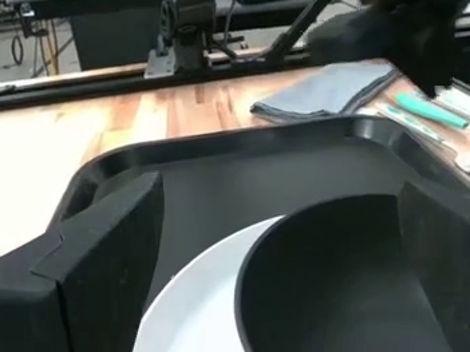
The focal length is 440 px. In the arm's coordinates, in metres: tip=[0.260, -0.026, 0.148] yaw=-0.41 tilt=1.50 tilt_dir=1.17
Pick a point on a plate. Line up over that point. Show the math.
Plate: pixel (189, 319)
Going straight down, the gripper lands: below the picture
Gap right in the picture ~ -0.058 m
Gap up in the picture ~ 0.099 m
Picture right, in the arm's axes = (cos(yaw), sin(yaw)) = (cos(-0.41), sin(-0.41)) = (0.917, -0.399)
Picture up, in the arm's axes = (-sin(yaw), cos(yaw)) = (0.399, 0.917)
Move = gap right * picture right + gap up * picture up = -0.058 * (0.917, -0.399) + 0.099 * (0.399, 0.917) = (-0.014, 0.114) m
New position = tip + move = (0.260, -0.026) + (-0.014, 0.114) = (0.246, 0.088) m
Distance to move = sqrt((-0.014)**2 + 0.114**2) = 0.115 m
Lined up already (within 0.02 m)? 0.115 >= 0.02, so no
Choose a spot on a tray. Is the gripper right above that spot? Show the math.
Tray: pixel (248, 174)
Going straight down, the gripper lands: below the picture
Gap right in the picture ~ -0.023 m
Gap up in the picture ~ 0.298 m
Picture right, in the arm's axes = (cos(yaw), sin(yaw)) = (cos(-0.41), sin(-0.41)) = (0.917, -0.399)
Picture up, in the arm's axes = (-sin(yaw), cos(yaw)) = (0.399, 0.917)
Move = gap right * picture right + gap up * picture up = -0.023 * (0.917, -0.399) + 0.298 * (0.399, 0.917) = (0.098, 0.282) m
New position = tip + move = (0.260, -0.026) + (0.098, 0.282) = (0.358, 0.256) m
Distance to move = sqrt(0.098**2 + 0.282**2) = 0.299 m
Lined up (within 0.02 m)? 0.299 >= 0.02, so no
